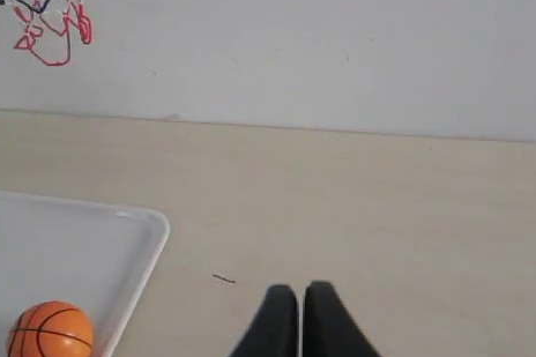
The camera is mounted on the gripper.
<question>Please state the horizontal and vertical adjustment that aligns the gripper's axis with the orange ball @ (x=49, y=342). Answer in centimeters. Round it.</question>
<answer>Left by 17 centimeters, down by 18 centimeters</answer>
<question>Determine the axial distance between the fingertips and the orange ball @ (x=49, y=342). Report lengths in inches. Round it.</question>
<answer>9 inches</answer>
